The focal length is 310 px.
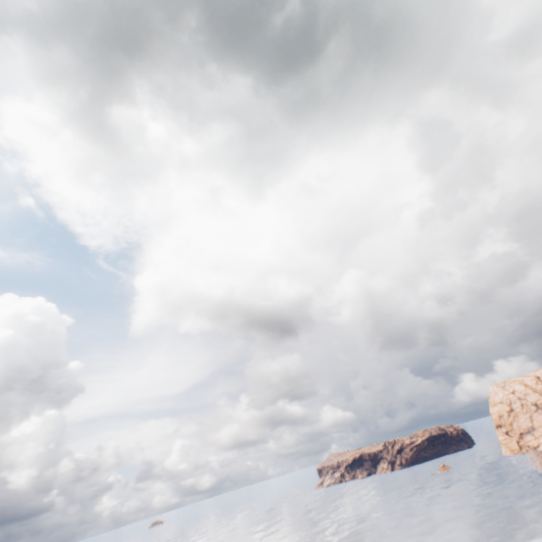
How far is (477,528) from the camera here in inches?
2553

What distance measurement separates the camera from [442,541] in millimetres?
64091

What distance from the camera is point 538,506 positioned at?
2616 inches

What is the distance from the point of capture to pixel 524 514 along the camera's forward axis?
64688 millimetres
